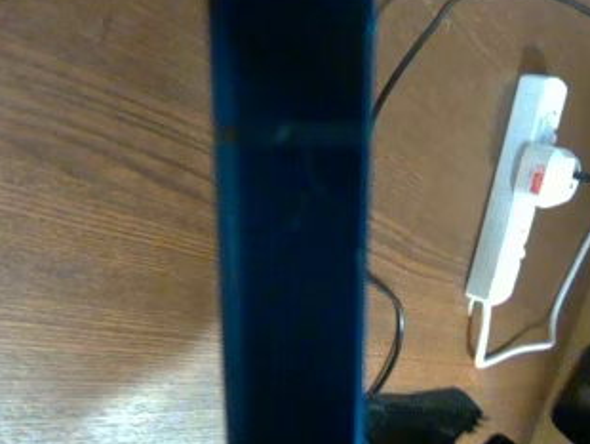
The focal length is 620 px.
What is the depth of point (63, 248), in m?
0.256
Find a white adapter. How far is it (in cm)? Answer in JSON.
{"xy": [535, 181], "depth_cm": 51.4}
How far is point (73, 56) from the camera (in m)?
0.235
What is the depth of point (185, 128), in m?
0.285
